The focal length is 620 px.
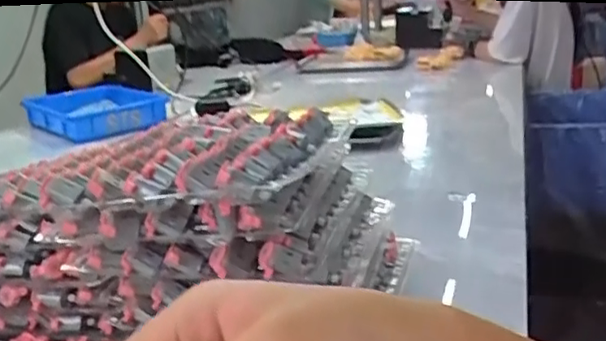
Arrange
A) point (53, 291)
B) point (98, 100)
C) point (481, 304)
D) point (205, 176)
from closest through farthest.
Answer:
point (205, 176) < point (53, 291) < point (481, 304) < point (98, 100)

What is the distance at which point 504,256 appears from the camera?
0.651 m

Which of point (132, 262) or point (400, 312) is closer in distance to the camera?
point (400, 312)

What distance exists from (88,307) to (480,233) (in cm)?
42.8

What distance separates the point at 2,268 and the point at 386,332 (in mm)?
442

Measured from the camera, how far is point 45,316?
55.5 cm

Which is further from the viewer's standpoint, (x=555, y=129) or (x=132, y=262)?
(x=555, y=129)

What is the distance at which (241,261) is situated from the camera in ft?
1.498

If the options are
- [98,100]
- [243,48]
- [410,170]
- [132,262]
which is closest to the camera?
[132,262]

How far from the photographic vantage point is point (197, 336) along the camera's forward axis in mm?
213

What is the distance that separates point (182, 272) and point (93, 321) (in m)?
0.136

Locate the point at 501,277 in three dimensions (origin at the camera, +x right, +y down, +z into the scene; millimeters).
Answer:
(200, 108, 625)

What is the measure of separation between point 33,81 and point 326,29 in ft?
3.571

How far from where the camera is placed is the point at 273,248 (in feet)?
1.453

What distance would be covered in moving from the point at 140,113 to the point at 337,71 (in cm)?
75.2

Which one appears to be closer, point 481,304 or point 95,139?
point 481,304

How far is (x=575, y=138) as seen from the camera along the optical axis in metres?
1.506

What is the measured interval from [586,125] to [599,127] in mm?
35

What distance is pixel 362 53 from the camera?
2276 millimetres

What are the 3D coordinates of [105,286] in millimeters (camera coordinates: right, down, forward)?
(-170, 99, 532)

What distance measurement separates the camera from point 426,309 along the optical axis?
0.233 m

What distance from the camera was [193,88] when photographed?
6.264 ft

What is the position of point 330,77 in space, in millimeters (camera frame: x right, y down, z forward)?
(89, -304, 2029)
